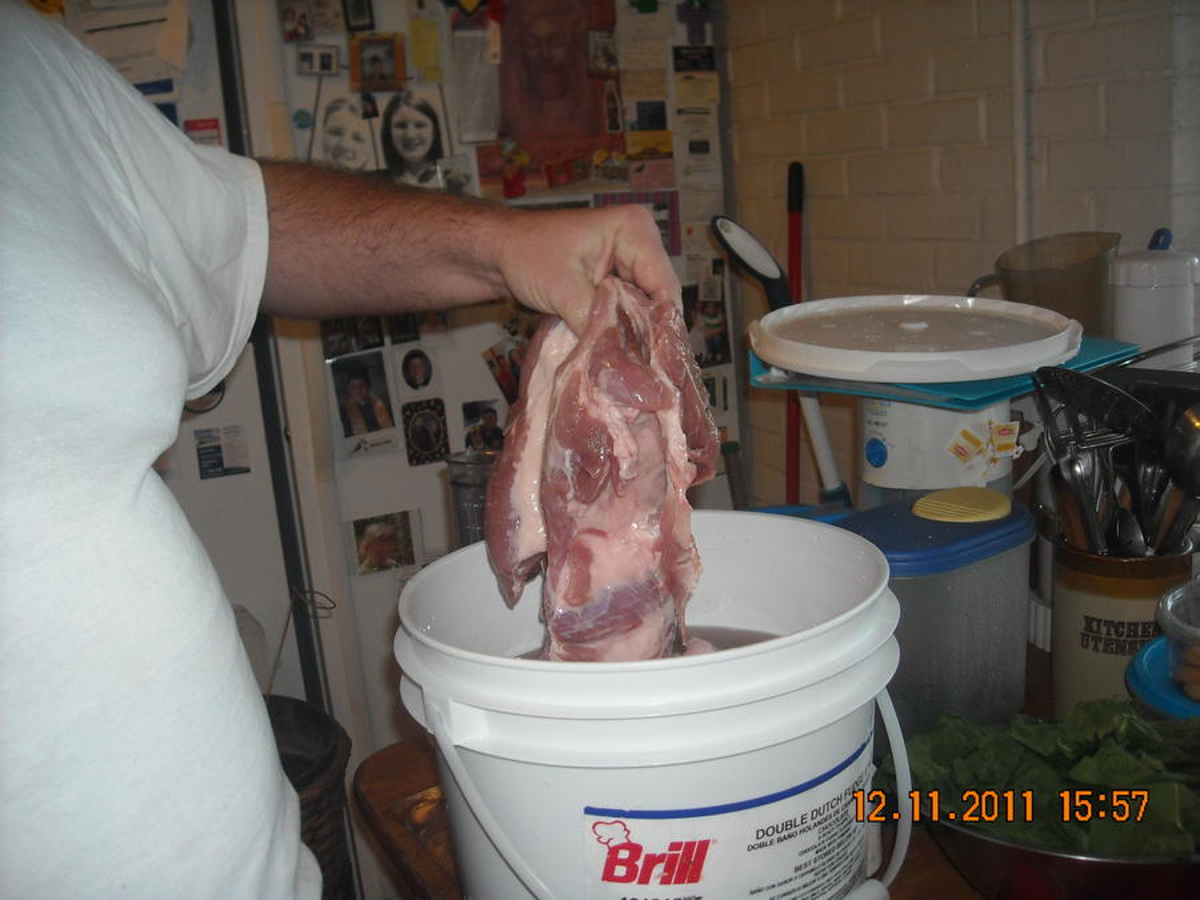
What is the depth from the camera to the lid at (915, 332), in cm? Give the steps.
Edge pixels: (749, 338), (1082, 338)
Actual size parallel to the image plane ≈ 33.7 cm
Apparent size = 1082 − 749 = 333 px
Focal length ≈ 1210 px
Distance from the camera = focal length × actual size ÷ apparent size = 1210 × 33.7 ÷ 333 = 122.5 cm
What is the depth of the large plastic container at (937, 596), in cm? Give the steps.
Edge pixels: (912, 492), (912, 734)
Actual size parallel to the image plane ≈ 22.7 cm
Apparent size = 734 − 492 = 242 px
Distance from the camera = focal length × actual size ÷ apparent size = 1210 × 22.7 ÷ 242 = 113.5 cm
